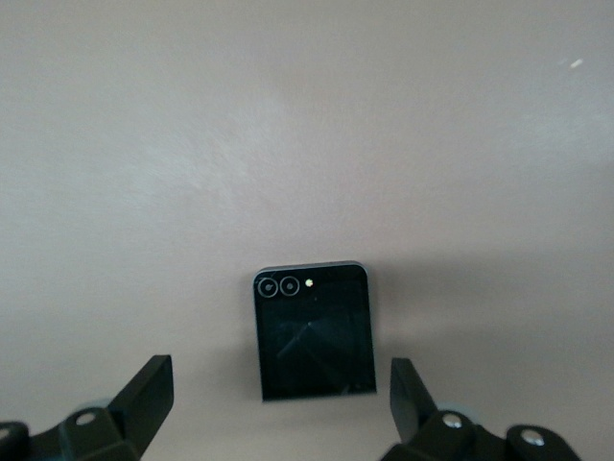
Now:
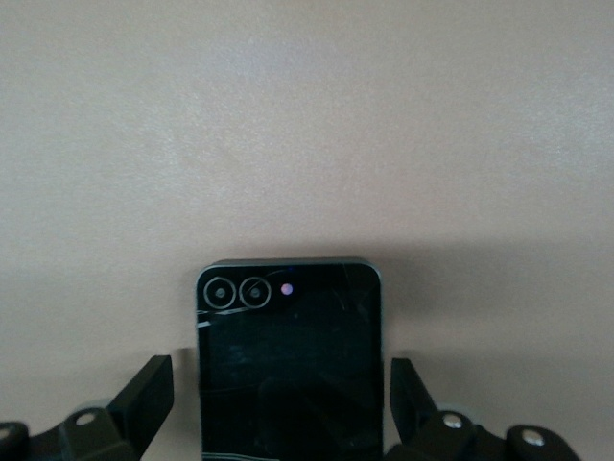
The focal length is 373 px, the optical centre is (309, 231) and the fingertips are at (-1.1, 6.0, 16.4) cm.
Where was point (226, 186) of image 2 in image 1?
[266, 220]
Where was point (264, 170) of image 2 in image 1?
[289, 207]
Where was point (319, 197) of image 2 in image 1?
[329, 222]
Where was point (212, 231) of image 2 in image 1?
[258, 250]
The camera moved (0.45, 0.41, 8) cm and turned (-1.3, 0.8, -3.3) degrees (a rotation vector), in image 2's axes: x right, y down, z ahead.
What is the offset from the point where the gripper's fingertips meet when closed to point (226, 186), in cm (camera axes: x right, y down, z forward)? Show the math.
Match in image 1: (266, 220)
Lens distortion: small
Without the rotation = (266, 220) rotated by (1.3, -0.8, 3.3) degrees = (262, 209)
Shift in x = 262 - 226 = 36 px
Pixels from centre = 262 - 309 = -47 px
Depth = (focal length * move right - pixels from centre * move ahead) / shift = (373 * 0.45 - (-47) * 8) / 36 = (167.85 - (-376)) / 36 = 543.85 / 36 = 15.1 cm
Right of the camera = (x - centre x) * depth / focal length = (226 - 309) * 15.1 / 373 = -3.4 cm
Down from the camera = (y - centre y) * depth / focal length = (186 - 231) * 15.1 / 373 = -1.8 cm
From the fingertips = (right, down, depth) - fingertips = (-3.4, -1.8, 15.1) - (-1.1, 6.0, 16.4) = (-2.3, -7.8, -1.3) cm
If I closed now, would that point be between the fingertips? no
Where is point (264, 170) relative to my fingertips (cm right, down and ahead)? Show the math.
Match in image 1: (289, 207)
Lens distortion: small
Without the rotation = (289, 207) rotated by (1.3, -0.8, 3.3) degrees = (285, 197)
Shift in y = 197 - 170 = 27 px
Pixels from centre = 197 - 231 = -34 px
Depth = (focal length * move down - pixels from centre * move ahead) / shift = (373 * 0.41 - (-34) * 8) / 27 = (152.93 - (-272)) / 27 = 424.93 / 27 = 15.7 cm
Right of the camera = (x - centre x) * depth / focal length = (264 - 309) * 15.7 / 373 = -1.9 cm
Down from the camera = (y - centre y) * depth / focal length = (170 - 231) * 15.7 / 373 = -2.6 cm
From the fingertips = (right, down, depth) - fingertips = (-1.9, -2.6, 15.7) - (-1.1, 6.0, 16.4) = (-0.8, -8.6, -0.7) cm
If I closed now, would that point be between the fingertips? no
